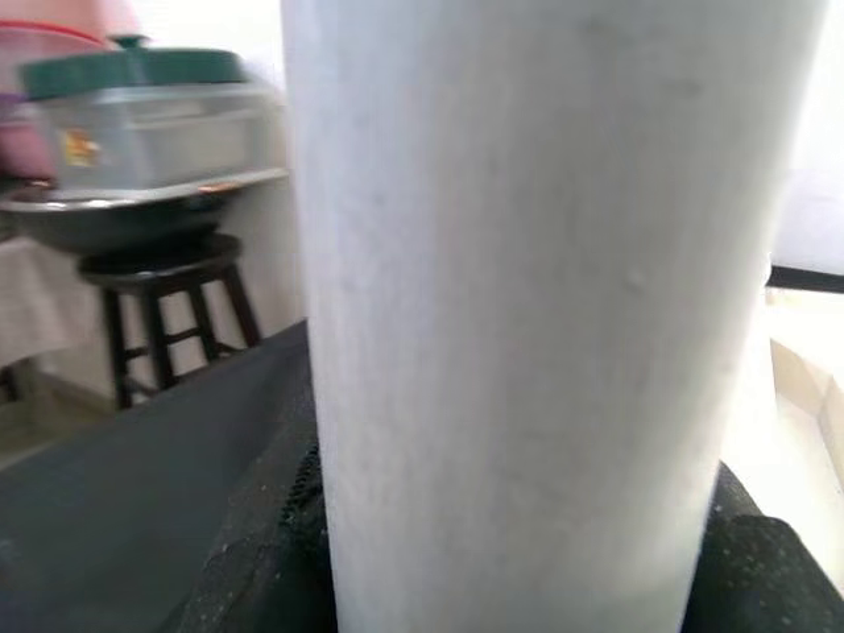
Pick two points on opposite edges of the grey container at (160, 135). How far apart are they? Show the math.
Real size ~ 14.5 cm
Edges: (154, 88), (167, 186)
Size in the image = sqrt((167 - 154)**2 + (186 - 88)**2) = 99 px
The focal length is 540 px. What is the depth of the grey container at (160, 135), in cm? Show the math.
Distance from the camera = focal length * real size / size in the image = 540 * 14.5 / 99 = 79.1 cm
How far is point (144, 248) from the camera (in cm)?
89.5
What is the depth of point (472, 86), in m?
0.043
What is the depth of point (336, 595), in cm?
6.3
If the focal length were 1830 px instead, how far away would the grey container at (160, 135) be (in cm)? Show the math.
Distance from the camera = focal length * real size / size in the image = 1830 * 14.5 / 99 = 268.0 cm
